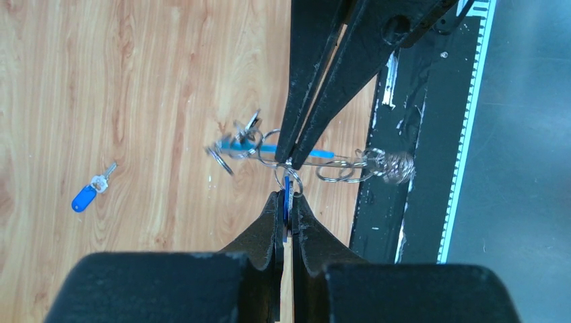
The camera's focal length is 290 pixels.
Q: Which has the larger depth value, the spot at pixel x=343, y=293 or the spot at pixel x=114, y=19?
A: spot at pixel x=114, y=19
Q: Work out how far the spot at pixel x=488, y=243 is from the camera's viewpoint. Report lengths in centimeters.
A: 38.9
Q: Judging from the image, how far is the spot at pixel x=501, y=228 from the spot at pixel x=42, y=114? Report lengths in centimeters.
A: 68.5
